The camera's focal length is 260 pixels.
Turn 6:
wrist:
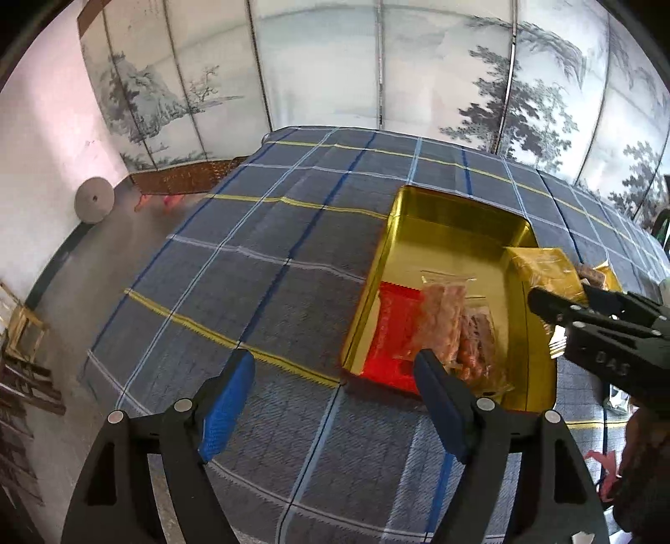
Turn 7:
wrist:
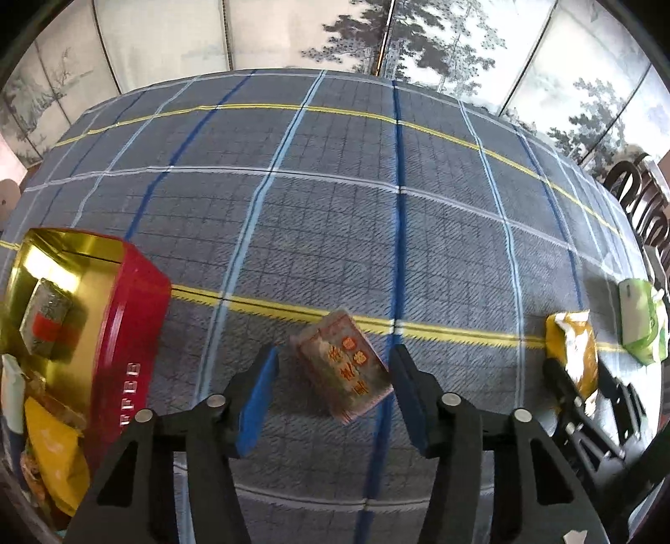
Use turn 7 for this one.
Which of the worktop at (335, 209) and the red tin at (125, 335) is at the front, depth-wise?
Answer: the red tin
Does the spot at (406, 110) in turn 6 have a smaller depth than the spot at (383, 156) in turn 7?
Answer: no
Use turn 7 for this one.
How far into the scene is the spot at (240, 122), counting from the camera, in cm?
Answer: 21.0 cm
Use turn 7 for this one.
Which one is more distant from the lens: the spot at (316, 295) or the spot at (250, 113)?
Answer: the spot at (250, 113)
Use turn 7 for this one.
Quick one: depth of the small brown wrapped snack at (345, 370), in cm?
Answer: 10.7 cm
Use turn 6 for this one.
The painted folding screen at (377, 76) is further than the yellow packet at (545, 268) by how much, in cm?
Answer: 58.7 cm
